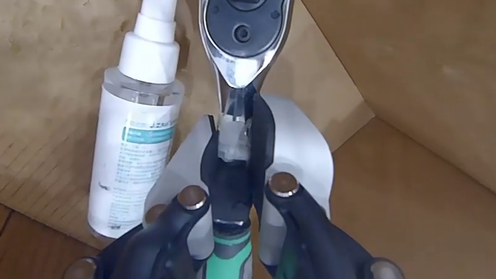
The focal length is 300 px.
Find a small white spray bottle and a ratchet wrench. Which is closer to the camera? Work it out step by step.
Small white spray bottle: pixel (138, 123), depth: about 14.3 cm
Ratchet wrench: pixel (244, 12), depth: about 10.3 cm
Comparison: 10.3 < 14.3
Closer to the camera: ratchet wrench
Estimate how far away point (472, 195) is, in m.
0.161
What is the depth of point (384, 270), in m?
0.067
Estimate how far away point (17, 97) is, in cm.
15.7
